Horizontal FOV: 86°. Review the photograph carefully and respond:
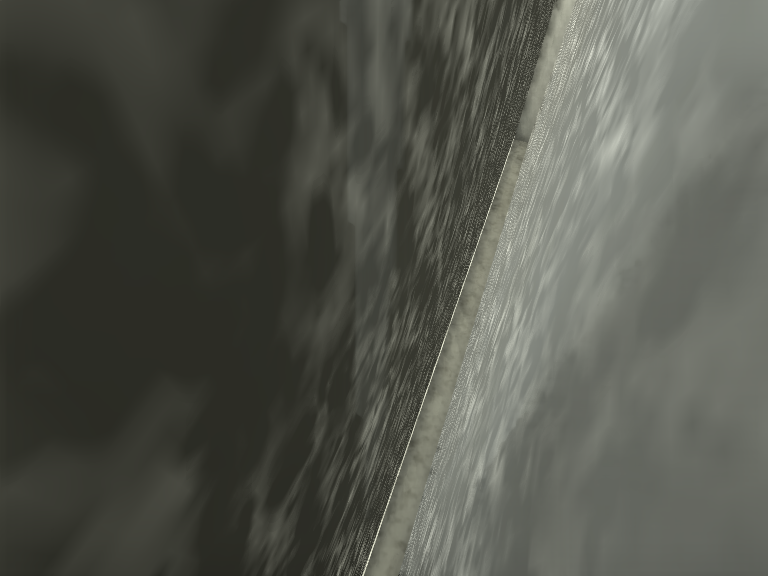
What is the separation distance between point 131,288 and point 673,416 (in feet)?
0.341

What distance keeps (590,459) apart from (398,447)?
3.043ft

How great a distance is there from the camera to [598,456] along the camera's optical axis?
108 millimetres

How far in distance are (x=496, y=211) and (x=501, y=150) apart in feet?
3.293

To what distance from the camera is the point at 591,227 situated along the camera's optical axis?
19.7cm

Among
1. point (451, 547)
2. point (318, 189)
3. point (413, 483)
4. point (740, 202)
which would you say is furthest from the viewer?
point (413, 483)

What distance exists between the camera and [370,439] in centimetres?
44.8

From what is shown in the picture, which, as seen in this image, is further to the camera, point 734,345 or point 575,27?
point 575,27

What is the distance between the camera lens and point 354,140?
15.0 cm

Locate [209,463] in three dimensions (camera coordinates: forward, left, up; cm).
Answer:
(12.0, 5.1, -5.1)

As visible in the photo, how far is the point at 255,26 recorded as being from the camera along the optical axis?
83 millimetres

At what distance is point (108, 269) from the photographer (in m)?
0.068

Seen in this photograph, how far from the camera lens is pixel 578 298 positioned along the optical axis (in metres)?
0.179

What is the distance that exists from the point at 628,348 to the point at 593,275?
63 mm

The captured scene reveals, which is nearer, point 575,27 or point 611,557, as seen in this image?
point 611,557

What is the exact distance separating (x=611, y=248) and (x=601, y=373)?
0.054m

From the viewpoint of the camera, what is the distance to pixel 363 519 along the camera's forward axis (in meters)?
0.667

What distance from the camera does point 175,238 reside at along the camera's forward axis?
80 millimetres

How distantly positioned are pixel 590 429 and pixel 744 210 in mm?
69

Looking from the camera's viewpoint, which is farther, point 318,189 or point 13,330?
point 318,189

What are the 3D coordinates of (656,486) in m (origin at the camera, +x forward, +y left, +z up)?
(0.078, -0.052, -0.038)

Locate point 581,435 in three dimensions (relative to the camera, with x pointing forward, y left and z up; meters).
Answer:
(0.125, -0.060, -0.044)

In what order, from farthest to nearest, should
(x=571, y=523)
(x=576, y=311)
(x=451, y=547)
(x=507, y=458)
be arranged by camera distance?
1. (x=451, y=547)
2. (x=507, y=458)
3. (x=576, y=311)
4. (x=571, y=523)
